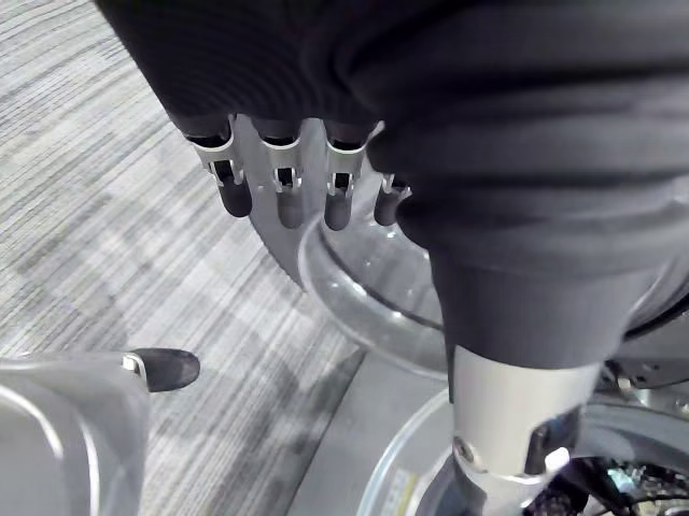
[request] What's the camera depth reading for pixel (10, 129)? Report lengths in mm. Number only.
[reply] 494
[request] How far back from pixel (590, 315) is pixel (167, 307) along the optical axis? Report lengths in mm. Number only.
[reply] 484
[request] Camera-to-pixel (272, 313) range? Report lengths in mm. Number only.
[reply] 624
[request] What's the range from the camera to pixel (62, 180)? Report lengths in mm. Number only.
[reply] 512
